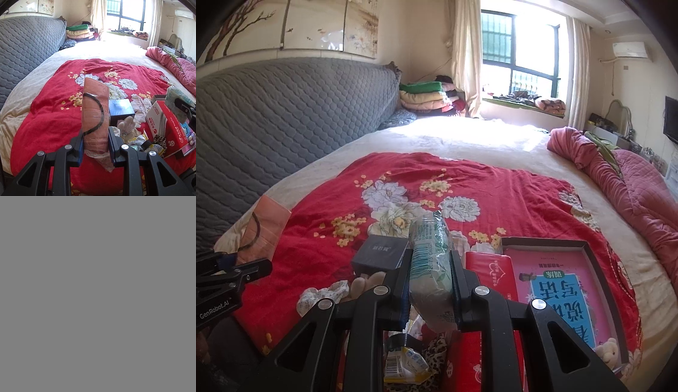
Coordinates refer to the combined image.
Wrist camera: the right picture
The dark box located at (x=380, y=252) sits 0.267 metres from the camera.
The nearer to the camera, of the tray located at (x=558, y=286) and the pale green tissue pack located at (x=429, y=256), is the pale green tissue pack.
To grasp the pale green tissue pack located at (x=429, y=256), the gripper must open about 0.022 metres.
